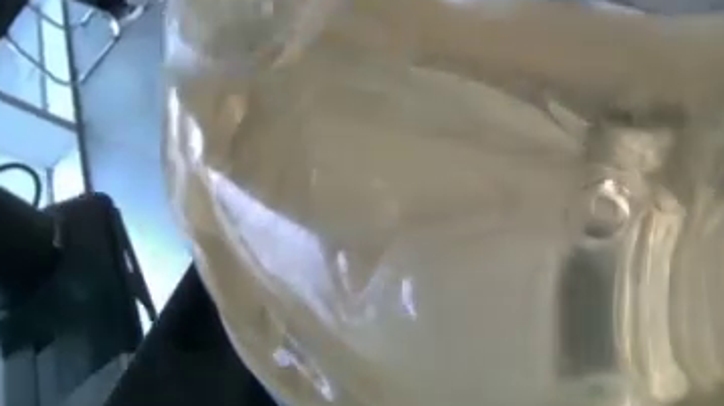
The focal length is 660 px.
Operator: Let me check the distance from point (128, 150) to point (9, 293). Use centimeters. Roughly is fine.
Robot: 208 cm.
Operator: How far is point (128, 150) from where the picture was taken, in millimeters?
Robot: 2565 mm.
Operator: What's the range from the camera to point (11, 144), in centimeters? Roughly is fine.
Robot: 275 cm.
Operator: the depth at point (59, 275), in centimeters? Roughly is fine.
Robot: 59 cm.
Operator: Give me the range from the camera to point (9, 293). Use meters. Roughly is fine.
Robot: 0.59 m.
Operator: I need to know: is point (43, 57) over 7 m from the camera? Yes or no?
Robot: No.
